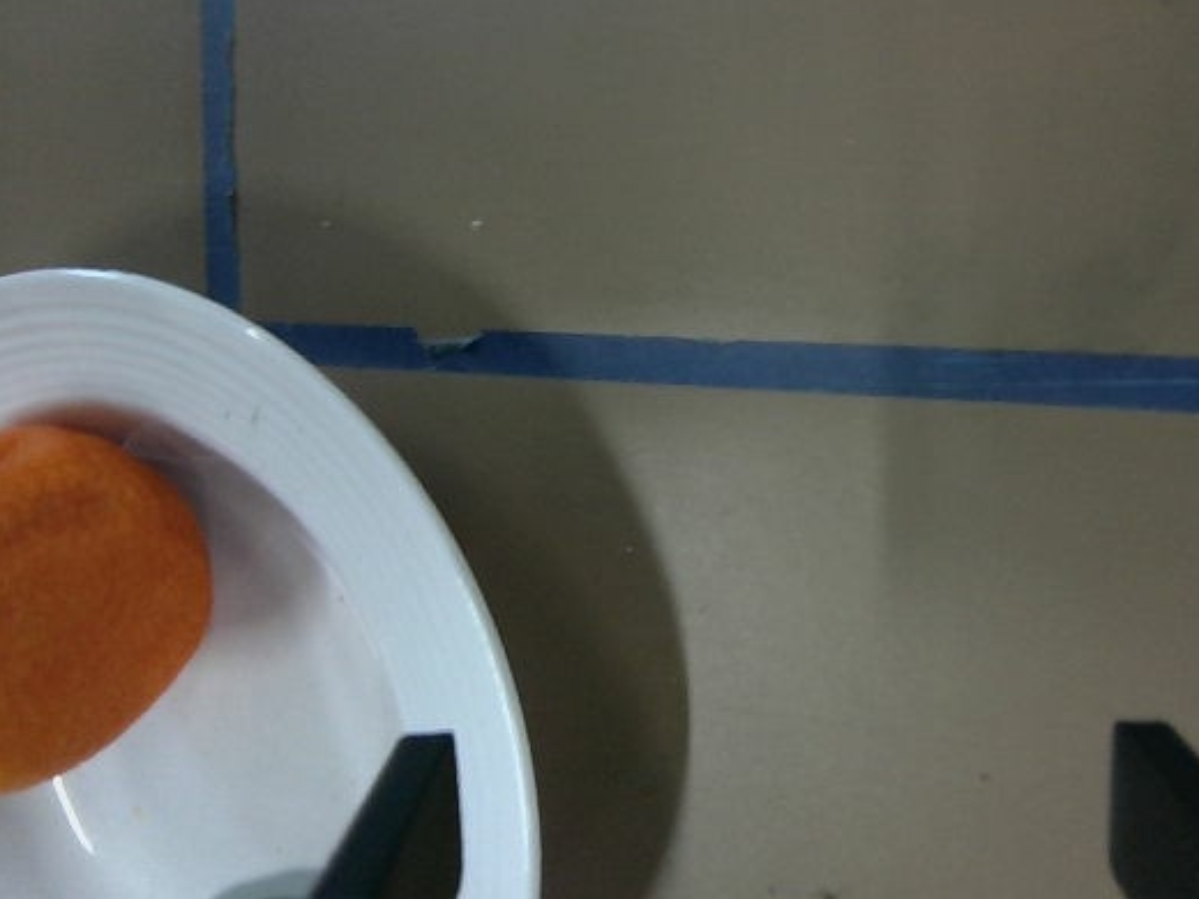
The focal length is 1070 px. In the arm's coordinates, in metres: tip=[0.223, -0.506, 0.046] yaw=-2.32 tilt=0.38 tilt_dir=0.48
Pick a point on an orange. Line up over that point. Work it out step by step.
Orange: pixel (81, 549)
Where the gripper would land: (860, 656)
Offset right in the picture ≈ -0.148 m
Offset up in the picture ≈ 0.023 m
Picture right, in the arm's axes = (cos(yaw), sin(yaw)) = (cos(-2.32), sin(-2.32)) = (-0.681, -0.732)
Picture up, in the arm's axes = (-sin(yaw), cos(yaw)) = (0.732, -0.681)
Move = offset right · picture right + offset up · picture up = -0.148 · (-0.681, -0.732) + 0.023 · (0.732, -0.681) = (0.118, 0.093) m
Target = tip + move = (0.223, -0.506) + (0.118, 0.093) = (0.341, -0.413) m
Distance to move = √(0.118² + 0.093²) = 0.150 m
Lined up to begin with (within 0.02 m)? 0.150 ≥ 0.02, so no
